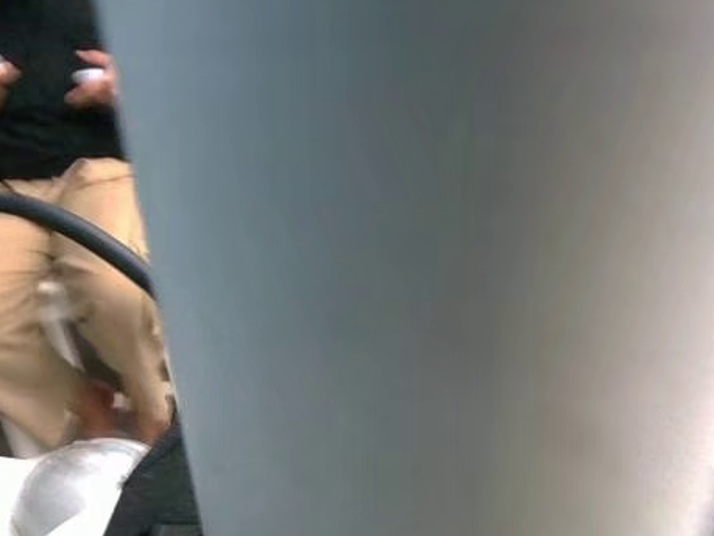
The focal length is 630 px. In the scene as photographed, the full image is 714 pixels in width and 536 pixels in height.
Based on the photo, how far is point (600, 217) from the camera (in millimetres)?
50

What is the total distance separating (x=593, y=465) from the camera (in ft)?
0.18

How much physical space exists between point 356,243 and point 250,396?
18 millimetres

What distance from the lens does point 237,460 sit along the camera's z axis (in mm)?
61

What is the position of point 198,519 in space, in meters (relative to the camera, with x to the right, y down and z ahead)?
(-0.017, 0.027, 0.067)

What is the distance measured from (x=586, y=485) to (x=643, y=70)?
35 millimetres

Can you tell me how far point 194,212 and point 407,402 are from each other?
0.03 metres

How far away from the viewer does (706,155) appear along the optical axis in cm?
5.1

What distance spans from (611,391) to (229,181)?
0.04 metres

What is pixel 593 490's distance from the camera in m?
0.06

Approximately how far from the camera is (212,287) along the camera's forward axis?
0.06 metres

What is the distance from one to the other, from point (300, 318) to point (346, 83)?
0.02 m

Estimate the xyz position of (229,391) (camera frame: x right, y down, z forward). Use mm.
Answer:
(-12, 11, 58)

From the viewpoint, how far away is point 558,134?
0.05 meters

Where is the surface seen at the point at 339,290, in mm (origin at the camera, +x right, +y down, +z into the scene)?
(-1, 2, 51)

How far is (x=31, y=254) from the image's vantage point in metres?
1.13

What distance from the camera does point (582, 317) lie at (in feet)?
0.17
